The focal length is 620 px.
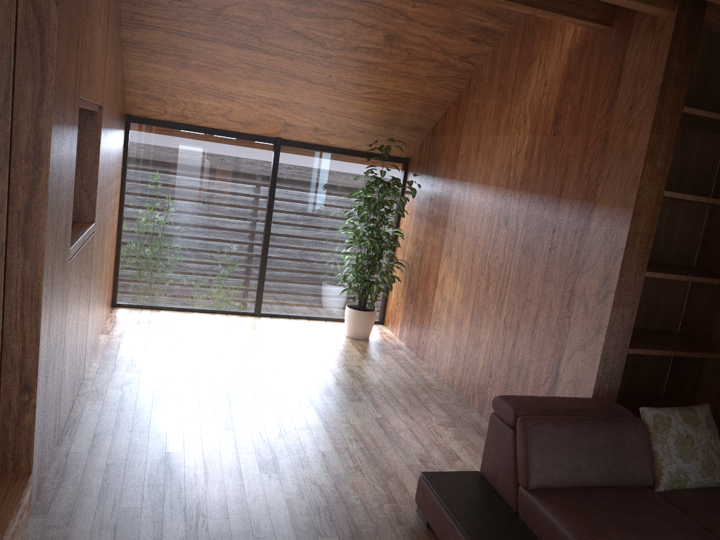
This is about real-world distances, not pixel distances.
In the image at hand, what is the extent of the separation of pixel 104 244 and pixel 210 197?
125cm

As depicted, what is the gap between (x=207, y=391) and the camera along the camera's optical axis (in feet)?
12.2

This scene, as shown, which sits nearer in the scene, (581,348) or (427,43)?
(581,348)

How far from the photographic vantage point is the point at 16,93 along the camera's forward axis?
202cm

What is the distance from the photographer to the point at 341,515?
2633 mm

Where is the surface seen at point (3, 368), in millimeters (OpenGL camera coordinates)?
(-1286, -332, -2188)

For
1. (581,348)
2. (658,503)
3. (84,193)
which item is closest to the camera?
(658,503)

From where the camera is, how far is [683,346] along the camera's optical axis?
3193 millimetres

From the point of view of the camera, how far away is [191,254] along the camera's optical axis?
17.2ft

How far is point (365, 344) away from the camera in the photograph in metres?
5.13

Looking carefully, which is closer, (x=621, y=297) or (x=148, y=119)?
(x=621, y=297)

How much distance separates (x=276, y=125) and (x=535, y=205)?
7.87 ft

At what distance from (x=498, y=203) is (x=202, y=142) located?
2.52 m

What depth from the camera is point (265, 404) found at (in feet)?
12.0

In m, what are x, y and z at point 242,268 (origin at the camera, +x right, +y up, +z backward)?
(-1.10, 0.04, -5.40)

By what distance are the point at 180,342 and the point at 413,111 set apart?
2.50m

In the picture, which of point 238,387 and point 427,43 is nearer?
point 238,387

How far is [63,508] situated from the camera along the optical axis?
7.86 feet

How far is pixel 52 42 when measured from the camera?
202 centimetres

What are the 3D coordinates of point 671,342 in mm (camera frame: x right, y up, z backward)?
(1572, -361, -3249)

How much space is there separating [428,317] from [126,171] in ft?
8.71

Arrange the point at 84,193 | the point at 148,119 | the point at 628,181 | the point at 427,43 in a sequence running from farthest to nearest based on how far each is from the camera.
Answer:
1. the point at 148,119
2. the point at 427,43
3. the point at 84,193
4. the point at 628,181

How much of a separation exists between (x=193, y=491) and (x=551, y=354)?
6.26ft
